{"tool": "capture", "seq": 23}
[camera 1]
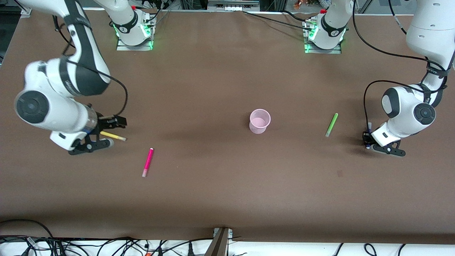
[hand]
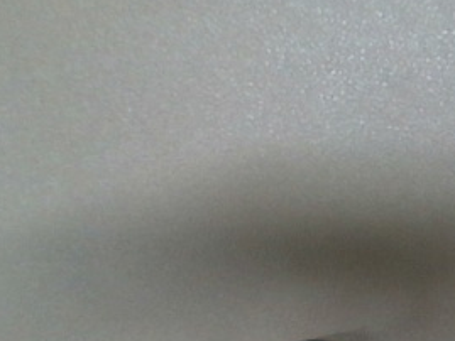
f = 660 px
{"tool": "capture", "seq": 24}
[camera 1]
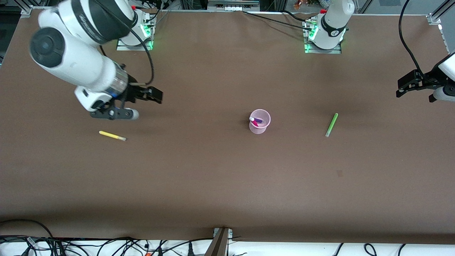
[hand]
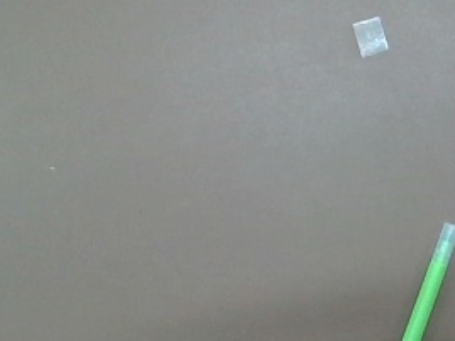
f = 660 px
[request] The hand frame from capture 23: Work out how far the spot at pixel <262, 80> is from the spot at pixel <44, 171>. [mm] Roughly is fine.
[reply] Looks like 52mm.
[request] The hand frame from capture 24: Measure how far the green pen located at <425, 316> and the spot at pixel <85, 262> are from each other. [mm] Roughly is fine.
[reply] I get 305mm.
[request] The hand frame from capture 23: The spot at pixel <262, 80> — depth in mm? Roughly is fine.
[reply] 140mm, roughly.
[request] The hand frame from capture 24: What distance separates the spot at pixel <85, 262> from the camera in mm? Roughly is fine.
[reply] Close to 614mm.
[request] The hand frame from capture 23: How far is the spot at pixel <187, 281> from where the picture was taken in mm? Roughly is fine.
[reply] That's 148mm.
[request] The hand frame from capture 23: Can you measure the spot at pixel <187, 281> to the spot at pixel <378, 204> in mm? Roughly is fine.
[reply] The distance is about 45mm.
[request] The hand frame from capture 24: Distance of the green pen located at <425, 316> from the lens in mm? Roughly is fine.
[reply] The depth is 544mm.
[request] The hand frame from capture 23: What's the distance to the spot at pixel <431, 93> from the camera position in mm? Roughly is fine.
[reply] Roughly 132mm from the viewpoint.
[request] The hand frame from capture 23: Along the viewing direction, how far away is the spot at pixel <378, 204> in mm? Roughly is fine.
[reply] About 137mm.
